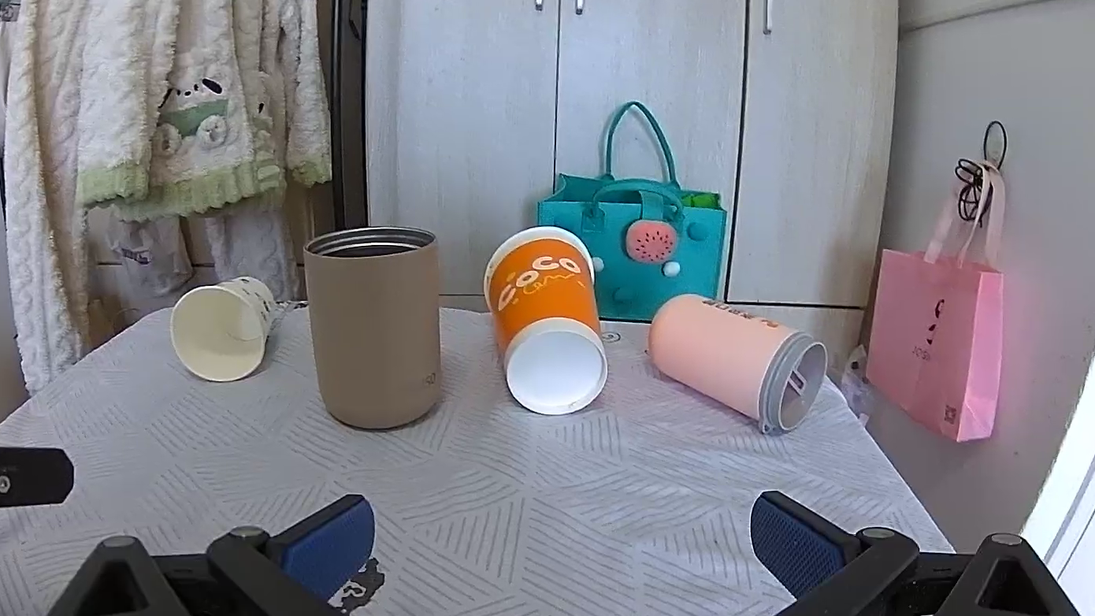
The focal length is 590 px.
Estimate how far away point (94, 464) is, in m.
0.261
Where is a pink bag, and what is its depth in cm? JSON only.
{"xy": [937, 309], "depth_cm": 83.2}
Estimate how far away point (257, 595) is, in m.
0.065
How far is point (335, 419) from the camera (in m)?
0.328
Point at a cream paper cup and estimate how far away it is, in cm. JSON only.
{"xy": [219, 327], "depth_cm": 36.0}
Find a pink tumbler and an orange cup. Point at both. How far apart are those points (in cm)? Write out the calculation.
Pink tumbler: at (748, 362), depth ~ 33.4 cm
Orange cup: at (538, 281), depth ~ 36.9 cm
Gap in the image plane ~ 13.5 cm
Depth gap = 36.9 - 33.4 = 3.5 cm
Total distance = sqrt(gap in the image plane**2 + depth gap**2) = sqrt(13.5**2 + 3.5**2) = 13.9 cm
